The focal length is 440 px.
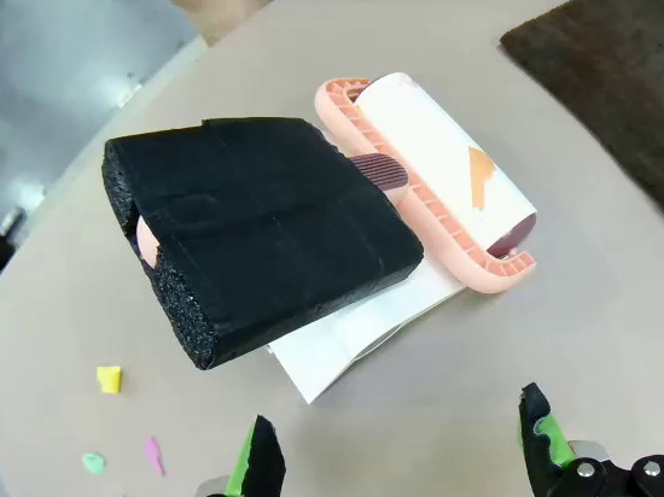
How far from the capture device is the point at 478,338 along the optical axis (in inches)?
9.05

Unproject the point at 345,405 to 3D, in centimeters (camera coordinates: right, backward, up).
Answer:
(0.7, -22.7, -8.5)

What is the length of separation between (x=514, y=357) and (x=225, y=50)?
0.28 m

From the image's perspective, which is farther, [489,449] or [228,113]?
[228,113]

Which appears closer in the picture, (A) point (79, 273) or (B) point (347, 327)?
(B) point (347, 327)

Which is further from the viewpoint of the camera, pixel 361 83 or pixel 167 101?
pixel 167 101

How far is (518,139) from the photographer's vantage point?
0.26m

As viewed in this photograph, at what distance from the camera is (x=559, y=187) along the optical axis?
24.8 centimetres

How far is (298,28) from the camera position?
0.29 m

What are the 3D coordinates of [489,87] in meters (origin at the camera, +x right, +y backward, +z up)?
(0.105, -0.269, 0.110)

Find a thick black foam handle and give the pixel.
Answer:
[256, 231]

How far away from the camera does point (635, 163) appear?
233mm

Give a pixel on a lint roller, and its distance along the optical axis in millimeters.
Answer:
[434,175], 195 millimeters

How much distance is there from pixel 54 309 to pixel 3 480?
14.4cm

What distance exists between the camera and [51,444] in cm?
23.0

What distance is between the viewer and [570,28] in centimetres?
26.4

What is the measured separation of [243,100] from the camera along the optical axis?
28.1 centimetres

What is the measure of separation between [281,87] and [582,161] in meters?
0.20

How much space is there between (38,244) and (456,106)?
0.31 metres
